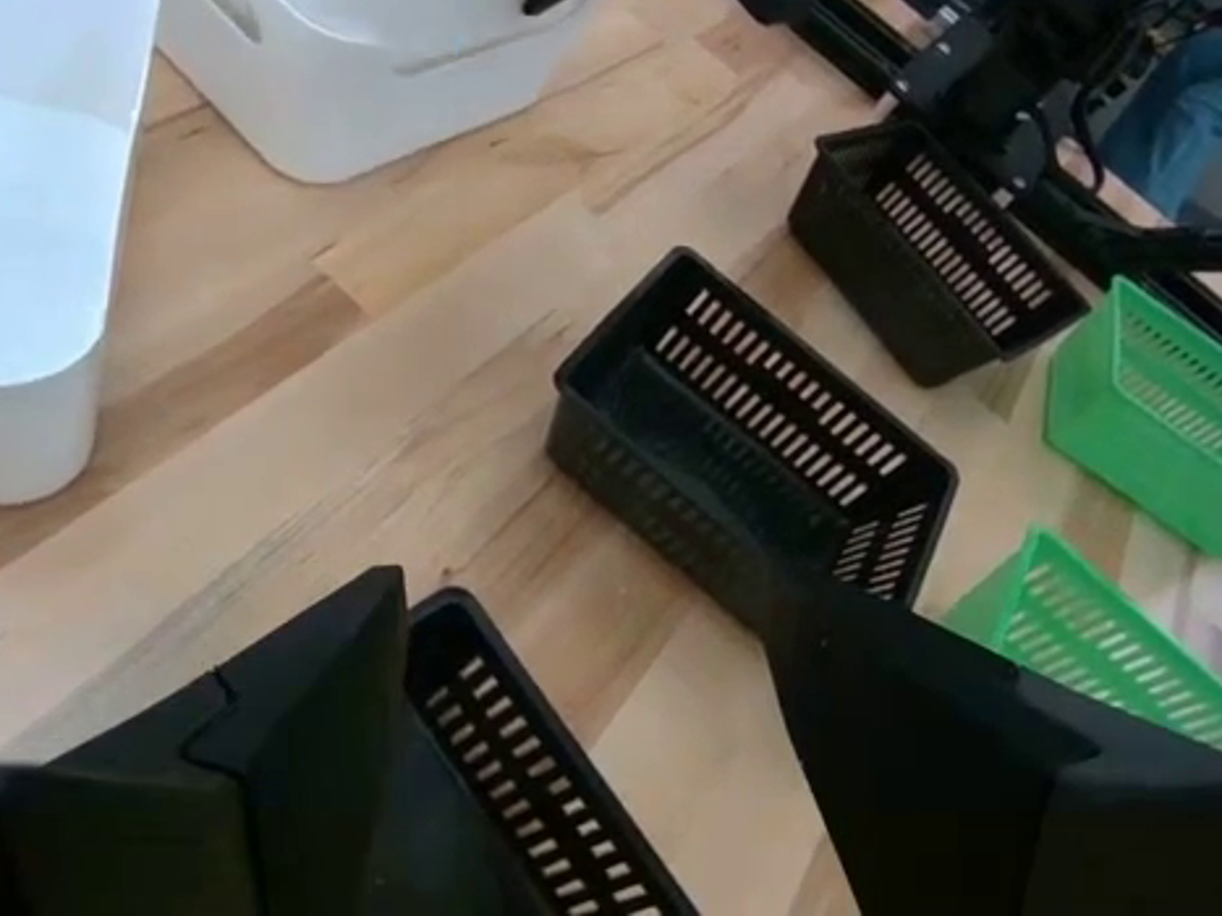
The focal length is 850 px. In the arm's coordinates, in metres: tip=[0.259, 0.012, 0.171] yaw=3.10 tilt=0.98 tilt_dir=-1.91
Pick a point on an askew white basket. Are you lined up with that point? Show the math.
Askew white basket: pixel (354, 66)
Where the gripper would land if lowered vertically: (297, 826)
Gap right in the image ~ -0.027 m, ignoring height (the point only appears right of the landing spot because of the viewpoint)
Gap up in the image ~ 0.260 m
Image right, in the arm's axes = (cos(yaw), sin(yaw)) = (cos(3.10), sin(3.10)) = (-0.999, 0.042)
Image up, in the arm's axes = (-sin(yaw), cos(yaw)) = (-0.042, -0.999)
Move = gap right * image right + gap up * image up = -0.027 * (-0.999, 0.042) + 0.260 * (-0.042, -0.999) = (0.016, -0.261) m
Goal = tip + move = (0.259, 0.012) + (0.016, -0.261) = (0.275, -0.249) m
Length of the move = sqrt(0.016**2 + (-0.261)**2) = 0.261 m
Lined up (within 0.02 m)? 0.261 >= 0.02, so no
